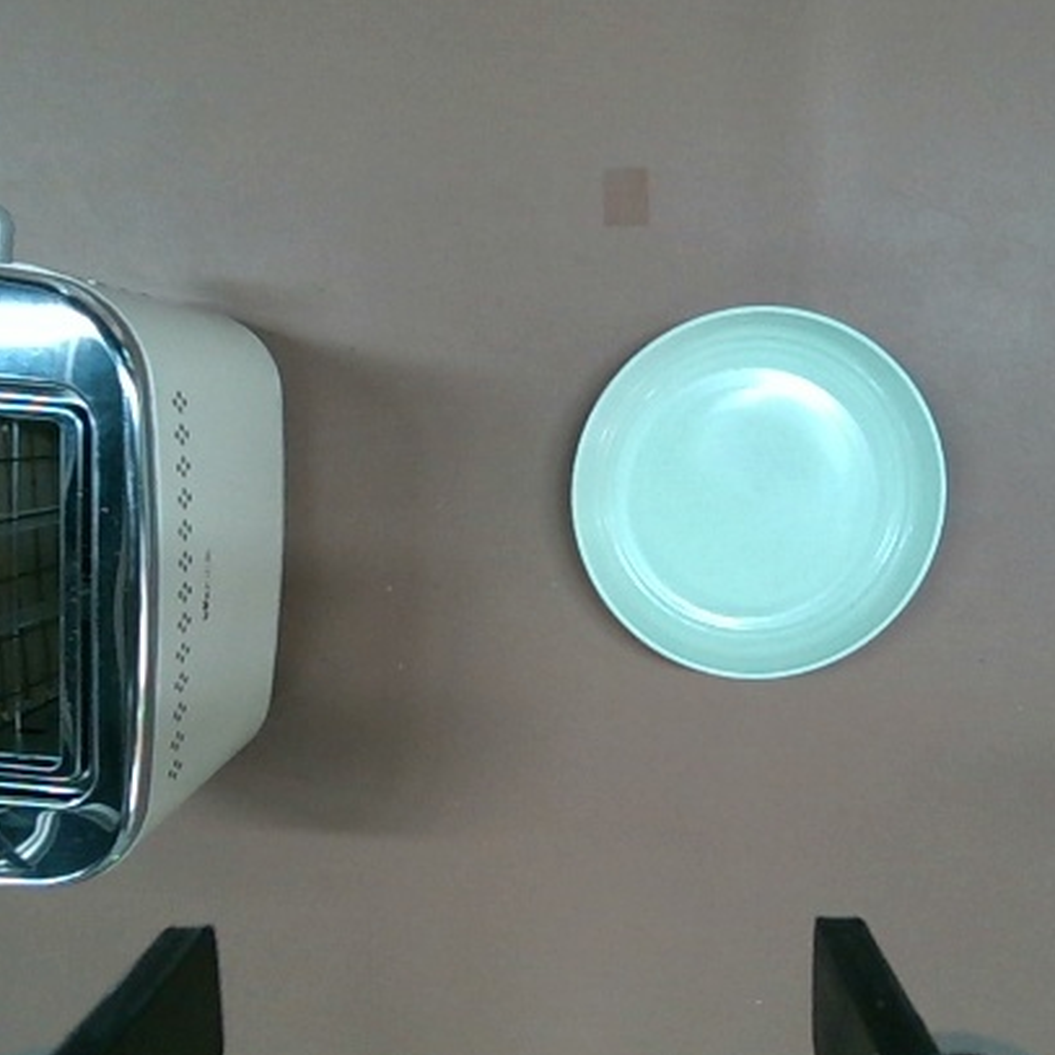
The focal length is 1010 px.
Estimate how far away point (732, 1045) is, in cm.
60.9
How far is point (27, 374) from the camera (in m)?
0.372
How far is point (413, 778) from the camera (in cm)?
58.5
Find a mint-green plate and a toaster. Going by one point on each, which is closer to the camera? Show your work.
Mint-green plate: at (760, 475), depth ≈ 54.8 cm
Toaster: at (92, 426), depth ≈ 37.7 cm
Comparison: 37.7 < 54.8
Closer to the camera: toaster
